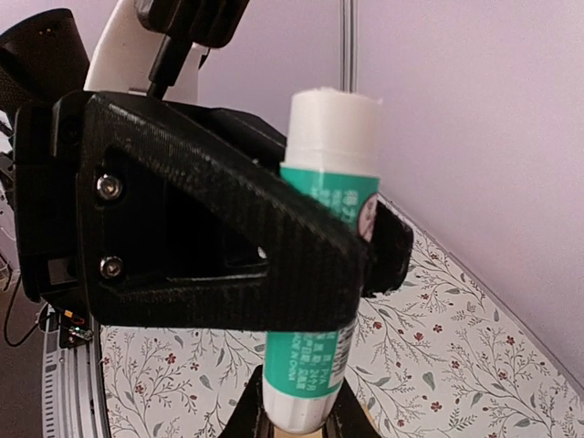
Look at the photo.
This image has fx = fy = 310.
**To centre the floral cloth @ column 443, row 367 in the photo, should the camera be panned left or right?**
Right

**Which way, right or left, should the floral cloth @ column 443, row 367 be pushed, as seen from the camera, to bring it to the middle of the picture?**
Left

